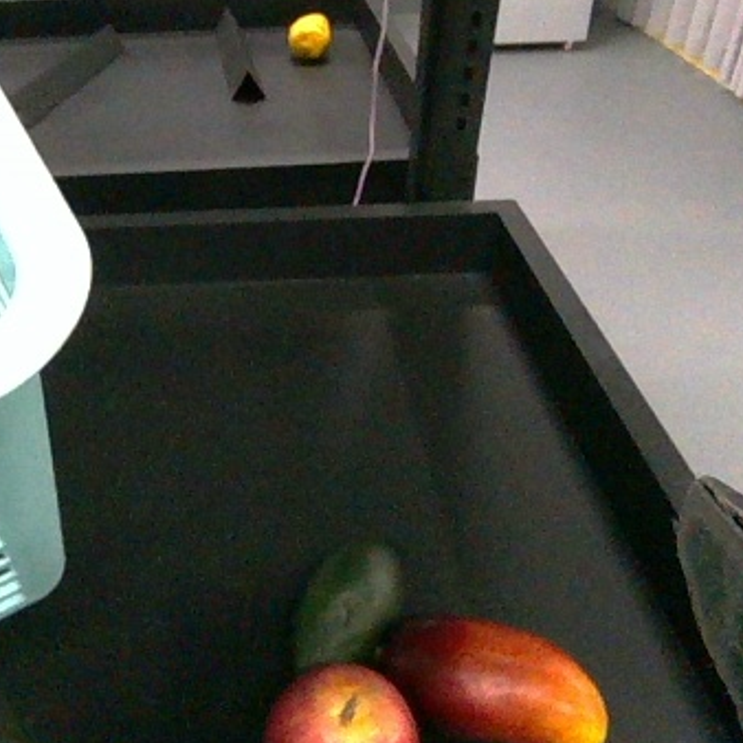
Prompt: What does the elongated red-orange fruit at (482,680) measure across? Report lengths in cm. Digits only.
Response: 5.9

Prompt: The elongated red-orange fruit at (482,680), length end to end? Report lengths in cm. Digits only.
Response: 11.8

Prompt: The elongated red-orange fruit at (482,680) is how far from the camera? Report lengths in cm. Digits only.
Response: 46.0

Prompt: Along the viewing direction, how far away is the dark green fruit at (350,603)? Report lengths in cm. Digits only.
Response: 50.3

